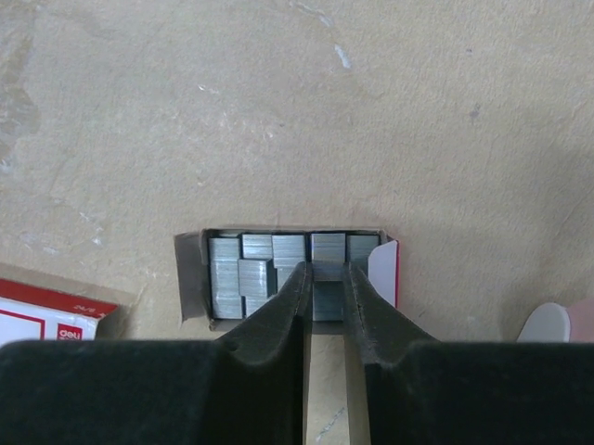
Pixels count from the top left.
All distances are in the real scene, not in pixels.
**Question:** I'd like to know the distance between pixel [545, 47] and pixel [568, 133].
**Answer:** about 32 mm

**Question:** Tell me the distance from the viewpoint to pixel [568, 133].
**Answer:** about 142 mm

**Question:** Measure the straight-line distance from pixel [463, 202] to pixel [36, 325].
**Answer:** about 172 mm

**Question:** dist pixel [539, 120] to pixel [54, 325]?
**Answer:** about 201 mm

**Question:** Estimate depth: pixel [36, 325].
**Answer:** about 164 mm

**Question:** Tell me: pixel [539, 120] or pixel [384, 349], which is nearer the camera?
**Answer:** pixel [384, 349]

